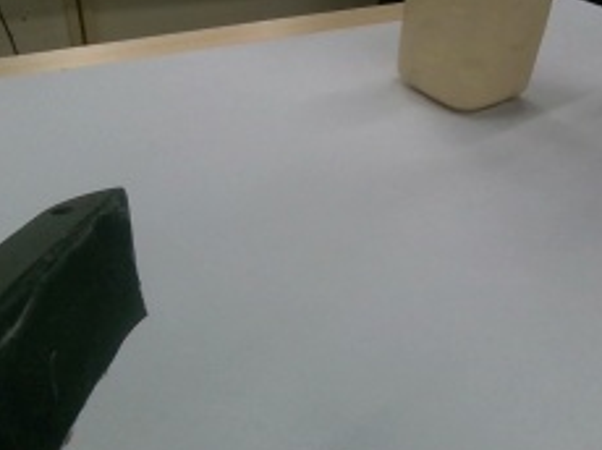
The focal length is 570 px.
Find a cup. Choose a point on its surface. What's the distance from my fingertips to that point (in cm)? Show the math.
Where the fingertips would meet: at (389, 210), depth ≈ 11.4 cm
Cup: at (475, 19), depth ≈ 36.2 cm
Forward = object depth - fingertip depth = 36.2 - 11.4 = 24.8 cm
Right of the fingertips ≈ 7.6 cm
Down from the fingertips ≈ -10.6 cm
Distance = √(forward² + right² + down²) = √(24.8² + 7.6² + (-10.6)²) = 28.0 cm
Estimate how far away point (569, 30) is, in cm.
59.6
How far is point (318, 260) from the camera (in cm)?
26.2
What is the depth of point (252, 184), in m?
0.308
